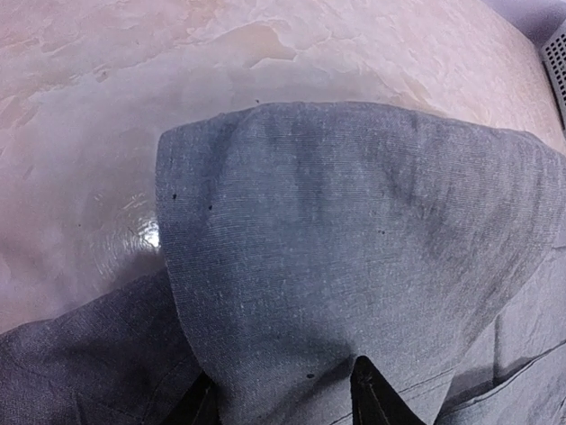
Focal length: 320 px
How far away from the viewer does pixel (148, 212) sit (cm)? Number only.
11.6

From this vantage point, how far off is pixel (431, 105) (cm)? Number only.
19.4

Range to pixel (470, 81) (cm)? Number only.
22.7

How far is pixel (402, 312) from where the picture was taken (cm)? Number only.
10.8

Of pixel (521, 43) and pixel (54, 145), which is a longer way from the camera?
pixel (521, 43)

how about pixel (67, 29), is it farther than 5 cm from the camera
Yes.

So how far is pixel (470, 81) from pixel (54, 145) (cm)? Number only.
29.6

